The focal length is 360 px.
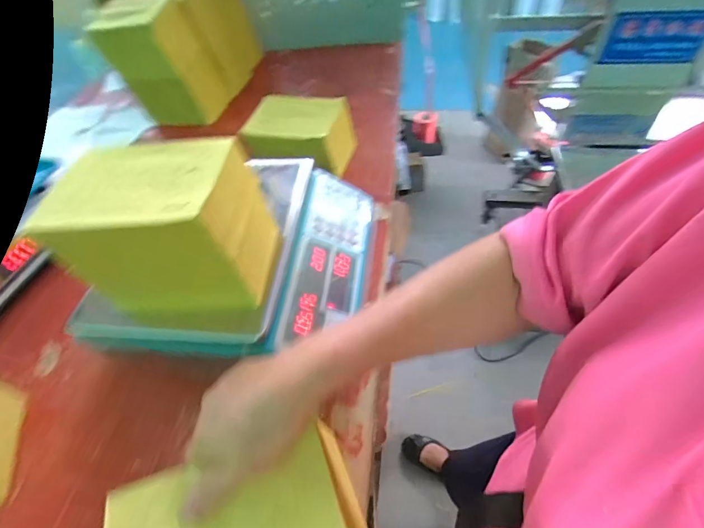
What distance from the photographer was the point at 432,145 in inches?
73.18

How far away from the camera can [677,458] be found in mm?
155

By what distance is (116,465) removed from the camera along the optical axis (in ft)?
1.289

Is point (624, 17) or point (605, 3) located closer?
point (624, 17)

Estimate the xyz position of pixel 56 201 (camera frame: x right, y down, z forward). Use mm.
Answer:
(-257, -55, 311)

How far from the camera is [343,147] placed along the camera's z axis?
734mm

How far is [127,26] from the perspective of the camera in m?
0.615

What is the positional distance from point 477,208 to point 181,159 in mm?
1766

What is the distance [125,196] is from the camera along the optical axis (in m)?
0.318

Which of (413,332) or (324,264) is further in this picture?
(324,264)

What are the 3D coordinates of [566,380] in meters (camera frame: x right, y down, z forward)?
(0.156, 0.084, 0.260)

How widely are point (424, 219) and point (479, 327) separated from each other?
5.099 feet

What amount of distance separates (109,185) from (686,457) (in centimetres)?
43.3

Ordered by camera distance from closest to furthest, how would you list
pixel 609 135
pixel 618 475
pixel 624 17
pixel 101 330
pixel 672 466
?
1. pixel 672 466
2. pixel 618 475
3. pixel 101 330
4. pixel 624 17
5. pixel 609 135

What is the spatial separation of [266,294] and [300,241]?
0.108m

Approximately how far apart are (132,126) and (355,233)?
652 millimetres

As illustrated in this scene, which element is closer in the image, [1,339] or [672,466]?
[672,466]

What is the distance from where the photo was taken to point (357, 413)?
1.318ft

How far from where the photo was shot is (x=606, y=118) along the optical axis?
1.083 m

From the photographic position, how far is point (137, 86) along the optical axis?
2.448 feet

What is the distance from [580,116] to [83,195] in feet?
4.116

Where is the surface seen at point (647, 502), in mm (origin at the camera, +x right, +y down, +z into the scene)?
(133, 107, 161)

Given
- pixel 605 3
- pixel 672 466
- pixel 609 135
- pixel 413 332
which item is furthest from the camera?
pixel 609 135
